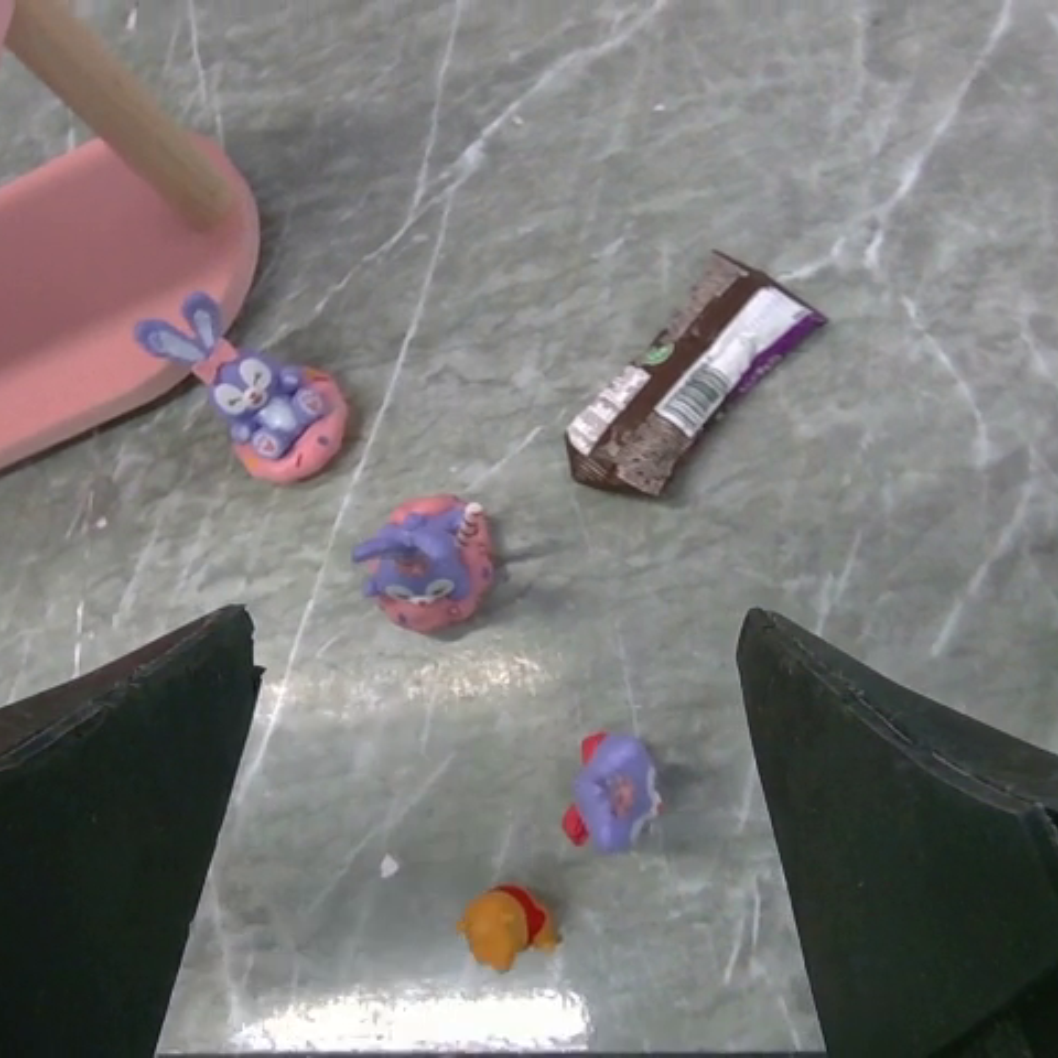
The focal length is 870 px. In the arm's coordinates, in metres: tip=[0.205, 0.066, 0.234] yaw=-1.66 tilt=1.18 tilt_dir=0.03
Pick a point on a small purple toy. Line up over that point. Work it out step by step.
Small purple toy: pixel (613, 790)
Spot straight below the gripper: (674, 723)
Error right in the image: about -0.014 m
Error up in the image: about -0.026 m
Image right, in the arm's axes = (cos(yaw), sin(yaw)) = (cos(-1.66), sin(-1.66)) = (-0.089, -0.996)
Image up, in the arm's axes = (-sin(yaw), cos(yaw)) = (0.996, -0.089)
Move = error right * image right + error up * image up = -0.014 * (-0.089, -0.996) + (-0.026) * (0.996, -0.089) = (-0.025, 0.016) m
Goal = tip + move = (0.205, 0.066) + (-0.025, 0.016) = (0.180, 0.082) m
Length of the move = sqrt((-0.025)^2 + 0.016^2) = 0.030 m
Already lined up (within 0.02 m)? 0.030 >= 0.02, so no
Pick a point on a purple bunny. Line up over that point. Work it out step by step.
Purple bunny: pixel (256, 404)
Spot straight below the gripper: (674, 723)
Error right in the image: about -0.188 m
Error up in the image: about 0.151 m
Image right, in the arm's axes = (cos(yaw), sin(yaw)) = (cos(-1.66), sin(-1.66)) = (-0.089, -0.996)
Image up, in the arm's axes = (-sin(yaw), cos(yaw)) = (0.996, -0.089)
Move = error right * image right + error up * image up = -0.188 * (-0.089, -0.996) + 0.151 * (0.996, -0.089) = (0.167, 0.174) m
Goal = tip + move = (0.205, 0.066) + (0.167, 0.174) = (0.372, 0.240) m
Length of the move = sqrt(0.167^2 + 0.174^2) = 0.241 m
Already lined up (within 0.02 m)? 0.241 >= 0.02, so no
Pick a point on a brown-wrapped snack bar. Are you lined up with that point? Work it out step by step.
Brown-wrapped snack bar: pixel (691, 378)
Spot straight below the gripper: (674, 723)
Error right in the image: about 0.017 m
Error up in the image: about 0.145 m
Image right, in the arm's axes = (cos(yaw), sin(yaw)) = (cos(-1.66), sin(-1.66)) = (-0.089, -0.996)
Image up, in the arm's axes = (-sin(yaw), cos(yaw)) = (0.996, -0.089)
Move = error right * image right + error up * image up = 0.017 * (-0.089, -0.996) + 0.145 * (0.996, -0.089) = (0.143, -0.030) m
Goal = tip + move = (0.205, 0.066) + (0.143, -0.030) = (0.348, 0.036) m
Length of the move = sqrt(0.143^2 + (-0.030)^2) = 0.146 m
Lined up (within 0.02 m)? 0.146 >= 0.02, so no
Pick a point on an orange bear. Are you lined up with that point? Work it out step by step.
Orange bear: pixel (510, 926)
Spot straight below the gripper: (674, 723)
Error right in the image: about -0.058 m
Error up in the image: about -0.074 m
Image right, in the arm's axes = (cos(yaw), sin(yaw)) = (cos(-1.66), sin(-1.66)) = (-0.089, -0.996)
Image up, in the arm's axes = (-sin(yaw), cos(yaw)) = (0.996, -0.089)
Move = error right * image right + error up * image up = -0.058 * (-0.089, -0.996) + (-0.074) * (0.996, -0.089) = (-0.069, 0.064) m
Goal = tip + move = (0.205, 0.066) + (-0.069, 0.064) = (0.136, 0.130) m
Length of the move = sqrt((-0.069)^2 + 0.064^2) = 0.094 m
Lined up (within 0.02 m)? 0.094 >= 0.02, so no
